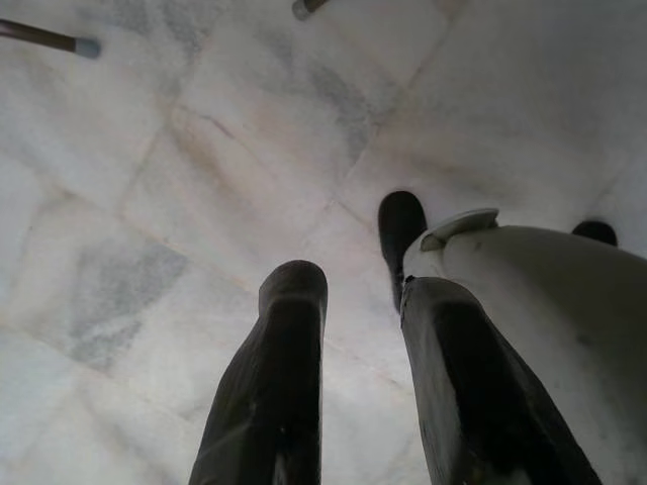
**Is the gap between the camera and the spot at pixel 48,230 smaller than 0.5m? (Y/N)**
N

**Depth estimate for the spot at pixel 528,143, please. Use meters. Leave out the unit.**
0.586

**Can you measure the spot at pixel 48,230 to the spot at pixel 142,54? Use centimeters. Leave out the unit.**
32.6

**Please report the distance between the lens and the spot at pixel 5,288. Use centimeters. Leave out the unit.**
69.1

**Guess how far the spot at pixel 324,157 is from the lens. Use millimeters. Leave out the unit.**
615

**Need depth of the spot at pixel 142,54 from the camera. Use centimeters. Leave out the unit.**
61.9

